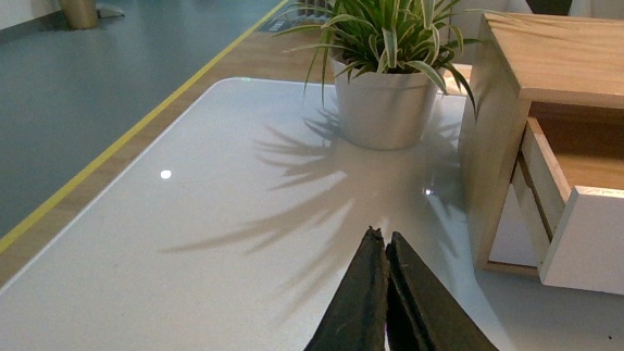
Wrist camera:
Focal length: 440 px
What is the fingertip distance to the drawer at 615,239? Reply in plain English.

From the end effector fingertips to the drawer at 615,239 it is 0.225 m.

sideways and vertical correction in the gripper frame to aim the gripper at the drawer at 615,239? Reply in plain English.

To line the gripper up with the drawer at 615,239 in its own frame, it should move 0.157 m to the right and 0.106 m down.

